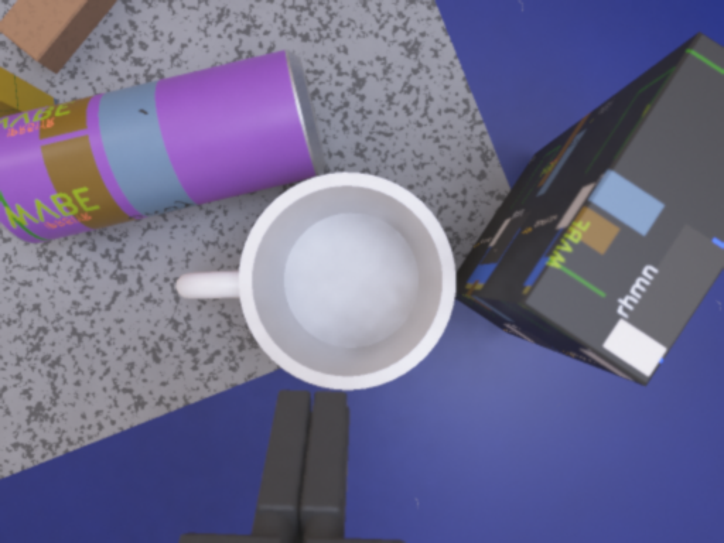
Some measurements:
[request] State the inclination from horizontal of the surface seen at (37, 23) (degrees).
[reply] 0
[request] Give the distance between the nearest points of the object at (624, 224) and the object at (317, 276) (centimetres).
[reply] 0.5
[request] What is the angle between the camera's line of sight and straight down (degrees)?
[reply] 1
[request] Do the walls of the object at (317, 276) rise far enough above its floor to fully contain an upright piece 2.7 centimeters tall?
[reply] Yep.
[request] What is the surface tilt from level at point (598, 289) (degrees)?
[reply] 0
